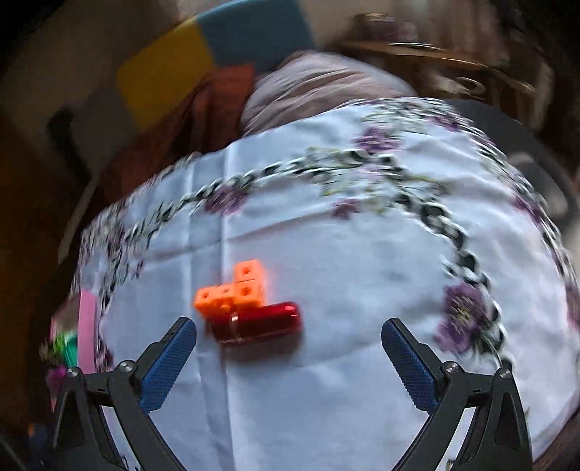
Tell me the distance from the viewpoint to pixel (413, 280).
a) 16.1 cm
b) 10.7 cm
a) 16.1 cm
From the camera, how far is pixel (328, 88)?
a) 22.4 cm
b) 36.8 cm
b) 36.8 cm
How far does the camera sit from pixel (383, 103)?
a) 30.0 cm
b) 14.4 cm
a) 30.0 cm
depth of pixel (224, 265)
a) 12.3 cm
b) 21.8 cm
b) 21.8 cm
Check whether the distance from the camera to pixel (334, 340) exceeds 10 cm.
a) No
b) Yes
b) Yes
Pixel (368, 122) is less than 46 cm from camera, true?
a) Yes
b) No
a) Yes
